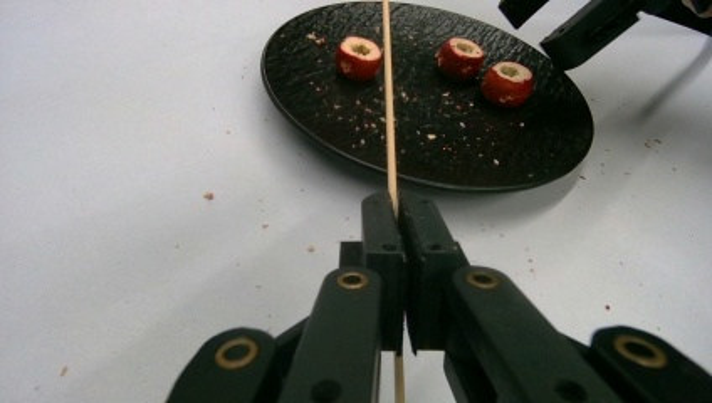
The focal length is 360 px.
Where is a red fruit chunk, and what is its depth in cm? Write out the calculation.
Pixel: (360, 56)
Edge pixels: (336, 58), (382, 58)
Size in the image = 382 - 336 = 46 px
Physical size ≈ 2.9 cm
Depth = focal length * physical size / size in the image = 360 * 2.9 / 46 = 22.7 cm
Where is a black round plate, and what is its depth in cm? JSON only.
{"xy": [477, 146], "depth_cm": 20.7}
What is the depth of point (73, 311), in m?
0.131
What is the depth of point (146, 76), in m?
0.227
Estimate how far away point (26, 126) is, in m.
0.186
